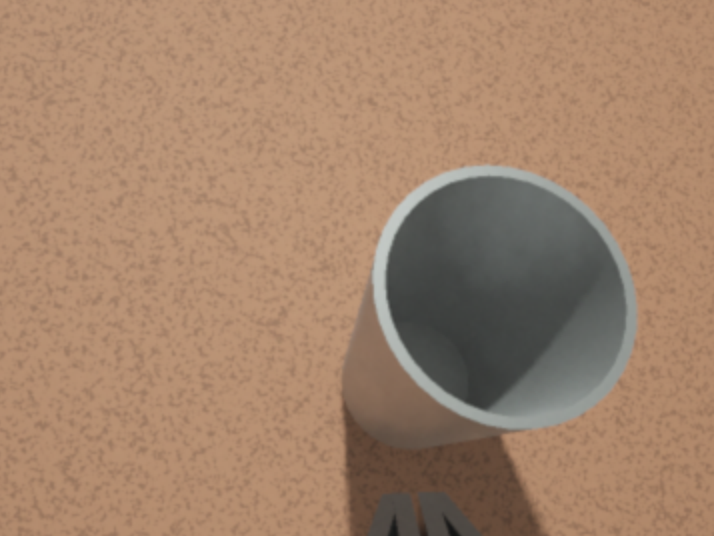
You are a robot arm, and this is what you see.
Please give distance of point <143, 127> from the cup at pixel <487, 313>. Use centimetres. 14.6 centimetres.
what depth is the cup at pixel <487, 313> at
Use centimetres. 27.2 centimetres.
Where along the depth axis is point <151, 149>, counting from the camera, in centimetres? 30.5 centimetres.
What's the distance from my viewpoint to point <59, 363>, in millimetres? 268 millimetres.
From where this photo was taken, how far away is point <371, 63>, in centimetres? 34.1 centimetres.
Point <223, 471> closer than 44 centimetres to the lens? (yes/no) Yes.
